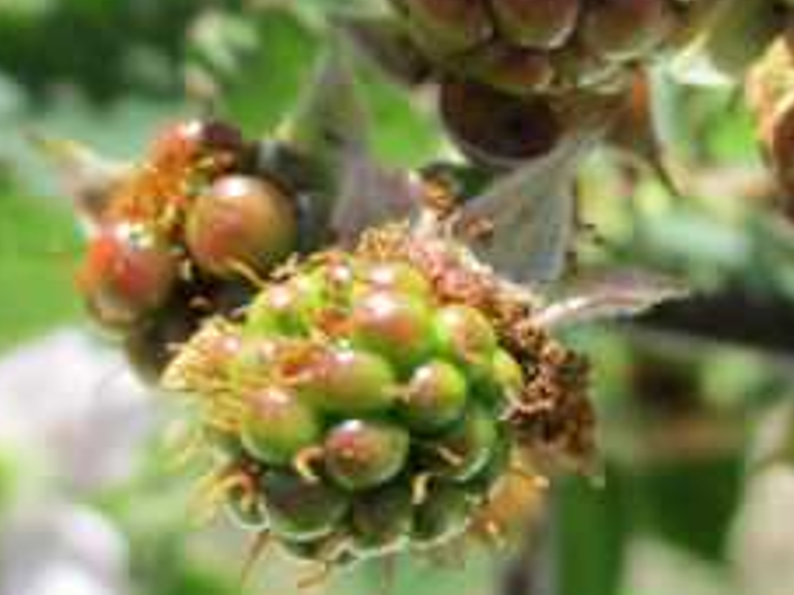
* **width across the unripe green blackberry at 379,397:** 1.5 centimetres
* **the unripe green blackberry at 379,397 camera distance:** 12.1 centimetres
